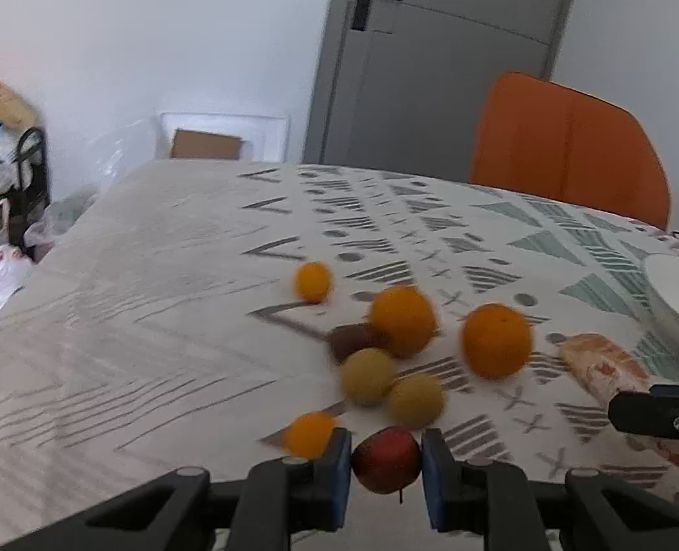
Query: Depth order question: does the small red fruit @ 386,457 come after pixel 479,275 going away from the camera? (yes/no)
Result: no
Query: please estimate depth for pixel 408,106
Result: 1690 mm
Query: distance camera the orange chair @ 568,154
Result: 857 mm
